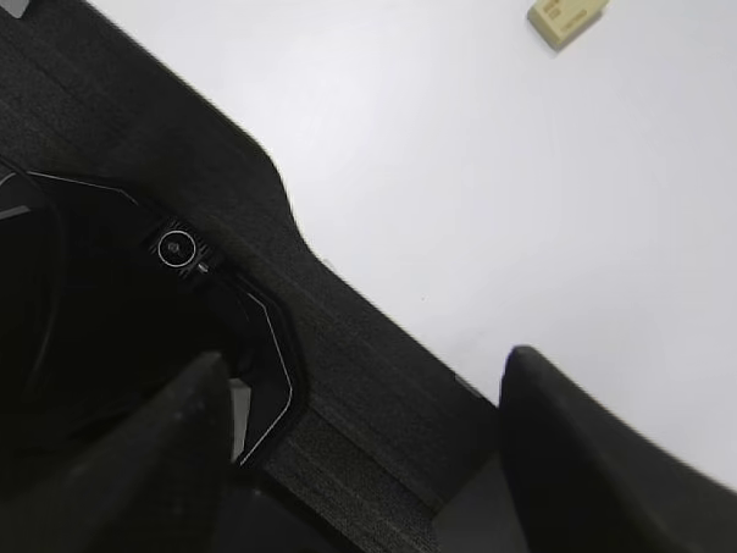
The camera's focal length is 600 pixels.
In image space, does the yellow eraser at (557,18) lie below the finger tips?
No.

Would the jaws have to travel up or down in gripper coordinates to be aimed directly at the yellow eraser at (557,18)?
Move up.

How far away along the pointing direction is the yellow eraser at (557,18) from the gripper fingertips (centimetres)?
The yellow eraser at (557,18) is 19.6 centimetres ahead.

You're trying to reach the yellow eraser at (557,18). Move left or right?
For the yellow eraser at (557,18), it's right.

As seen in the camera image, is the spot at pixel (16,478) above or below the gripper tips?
In the camera image, the spot at pixel (16,478) is below the gripper tips.

